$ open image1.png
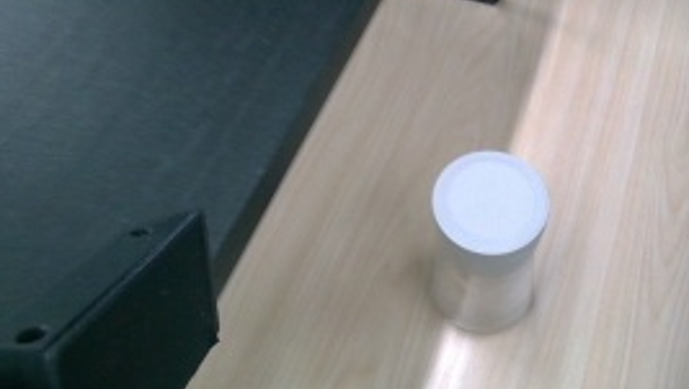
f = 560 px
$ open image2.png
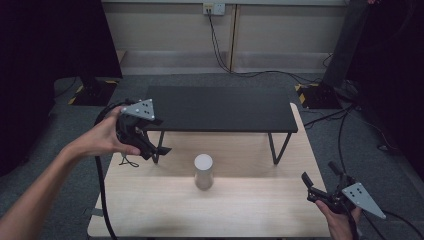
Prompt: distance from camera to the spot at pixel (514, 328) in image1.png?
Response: 43.7 cm

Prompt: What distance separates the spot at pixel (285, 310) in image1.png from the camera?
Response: 48.3 cm

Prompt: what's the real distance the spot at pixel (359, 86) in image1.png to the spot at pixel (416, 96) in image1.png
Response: 6.2 cm

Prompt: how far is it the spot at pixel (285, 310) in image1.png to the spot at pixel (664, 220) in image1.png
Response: 33.6 cm

